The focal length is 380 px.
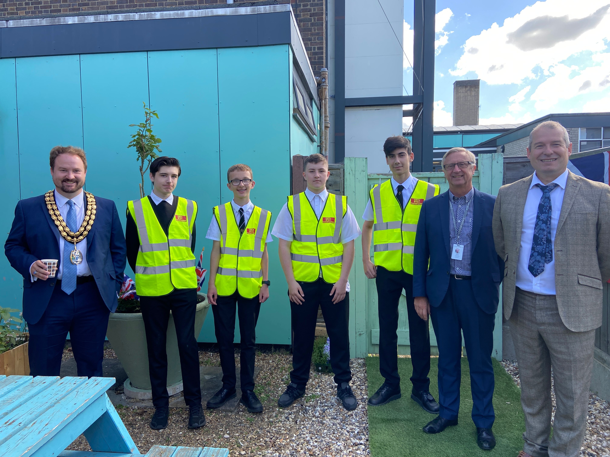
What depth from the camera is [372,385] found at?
3.74 metres

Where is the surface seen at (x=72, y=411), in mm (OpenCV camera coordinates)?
(-1008, 794, 1661)

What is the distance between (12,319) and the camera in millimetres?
4188

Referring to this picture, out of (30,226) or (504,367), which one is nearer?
(30,226)

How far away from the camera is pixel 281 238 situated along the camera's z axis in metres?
3.30

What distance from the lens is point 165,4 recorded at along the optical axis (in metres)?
7.25

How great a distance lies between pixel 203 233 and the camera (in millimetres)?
4605

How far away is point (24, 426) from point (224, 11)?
14.3 ft

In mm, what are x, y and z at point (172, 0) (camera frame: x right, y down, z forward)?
(-2494, -4297, 7215)

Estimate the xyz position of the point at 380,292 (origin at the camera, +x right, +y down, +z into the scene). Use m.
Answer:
(0.66, 0.56, 3.34)

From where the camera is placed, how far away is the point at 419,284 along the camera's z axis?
2.91 metres

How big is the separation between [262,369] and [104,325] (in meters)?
1.82

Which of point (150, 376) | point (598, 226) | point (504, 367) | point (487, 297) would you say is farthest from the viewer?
point (504, 367)

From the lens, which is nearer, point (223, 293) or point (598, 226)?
point (598, 226)

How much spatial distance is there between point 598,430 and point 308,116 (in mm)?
5240

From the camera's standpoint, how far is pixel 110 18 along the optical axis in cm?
448

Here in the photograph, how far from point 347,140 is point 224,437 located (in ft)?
30.0

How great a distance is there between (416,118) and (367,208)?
8947 mm

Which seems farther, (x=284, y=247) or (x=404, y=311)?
(x=404, y=311)

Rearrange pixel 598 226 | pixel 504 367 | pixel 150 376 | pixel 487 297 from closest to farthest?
pixel 598 226 → pixel 487 297 → pixel 150 376 → pixel 504 367

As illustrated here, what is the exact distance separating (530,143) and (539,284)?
92 cm

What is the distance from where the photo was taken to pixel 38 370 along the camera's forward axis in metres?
2.75

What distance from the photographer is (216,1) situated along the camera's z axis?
727 cm
